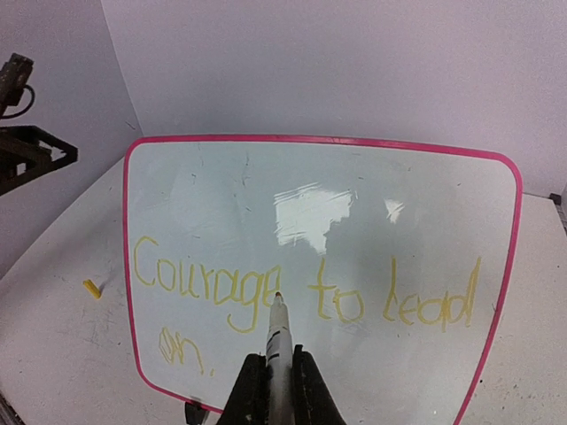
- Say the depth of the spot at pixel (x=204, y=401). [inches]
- ~11.0in
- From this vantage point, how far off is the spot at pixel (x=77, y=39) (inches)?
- ~23.6in
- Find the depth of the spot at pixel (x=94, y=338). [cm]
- ~38.2cm
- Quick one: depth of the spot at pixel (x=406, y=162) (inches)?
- ~7.8in
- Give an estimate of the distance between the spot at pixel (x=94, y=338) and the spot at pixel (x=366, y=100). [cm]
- ~64.9cm
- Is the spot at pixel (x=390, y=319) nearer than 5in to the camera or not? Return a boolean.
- false
